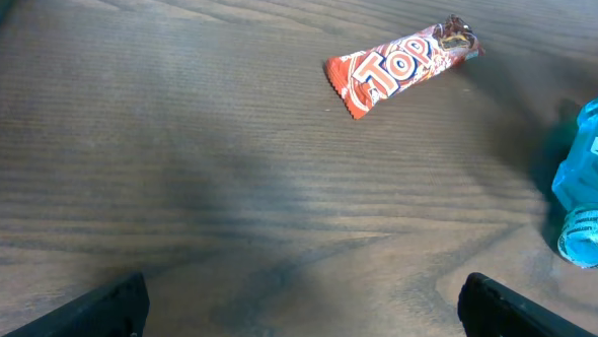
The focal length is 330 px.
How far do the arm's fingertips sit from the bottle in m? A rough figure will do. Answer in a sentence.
That's about 0.25 m.
